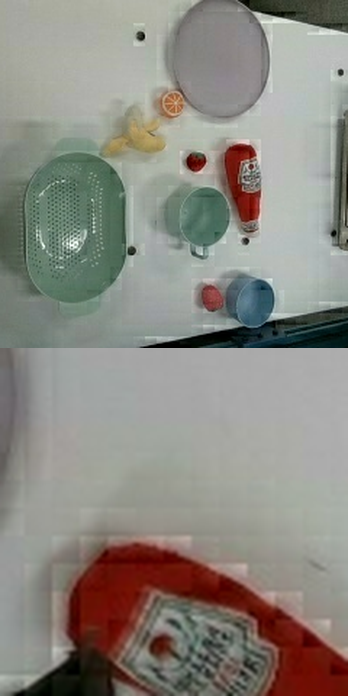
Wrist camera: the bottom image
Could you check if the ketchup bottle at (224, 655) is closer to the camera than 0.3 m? No
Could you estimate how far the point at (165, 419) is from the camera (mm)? 564 mm
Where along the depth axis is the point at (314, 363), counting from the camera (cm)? 58.1 cm
